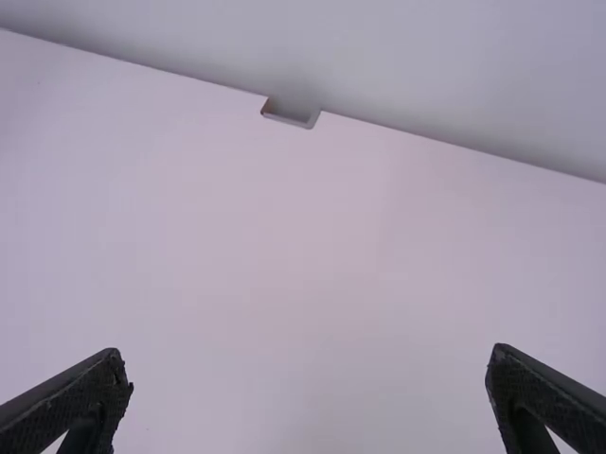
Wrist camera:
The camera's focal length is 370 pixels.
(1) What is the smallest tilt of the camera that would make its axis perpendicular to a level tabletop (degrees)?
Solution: ~29 degrees
